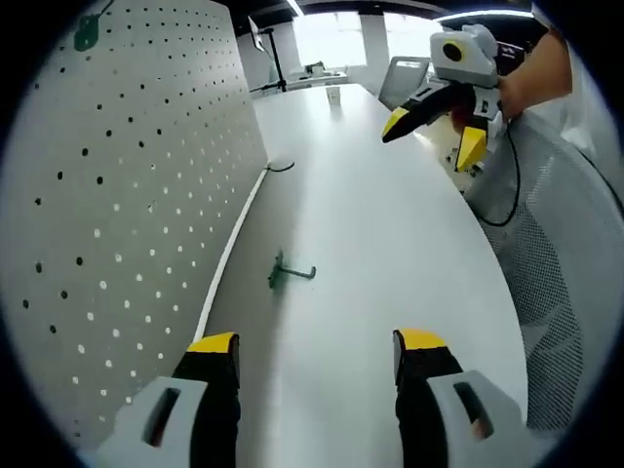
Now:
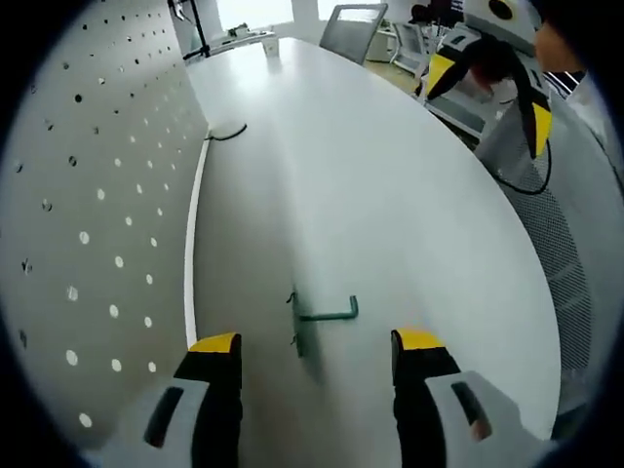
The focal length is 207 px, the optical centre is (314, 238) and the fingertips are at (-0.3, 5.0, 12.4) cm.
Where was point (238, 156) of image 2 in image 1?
[281, 184]
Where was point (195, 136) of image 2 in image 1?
[253, 161]
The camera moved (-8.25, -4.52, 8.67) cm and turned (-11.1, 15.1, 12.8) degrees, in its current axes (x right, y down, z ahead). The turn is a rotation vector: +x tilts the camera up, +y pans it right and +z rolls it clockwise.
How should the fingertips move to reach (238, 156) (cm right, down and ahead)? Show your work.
In image 1: (281, 184)
Lens distortion: too large to triangulate
Depth by eye ≈ 21.3 cm
Right of the camera ≈ -8.8 cm
Down from the camera ≈ -9.4 cm
From the fingertips = (right, down, depth) - fingertips = (-8.8, -9.4, 21.3) - (-0.3, 5.0, 12.4) = (-8.5, -14.4, 8.9) cm
Between the fingers? no
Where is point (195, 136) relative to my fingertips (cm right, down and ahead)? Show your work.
In image 1: (253, 161)
Lens distortion: too large to triangulate
Depth by eye ≈ 19.4 cm
Right of the camera ≈ -14.2 cm
Down from the camera ≈ -12.2 cm
From the fingertips = (right, down, depth) - fingertips = (-14.2, -12.2, 19.4) - (-0.3, 5.0, 12.4) = (-13.9, -17.2, 7.0) cm
Between the fingers? no
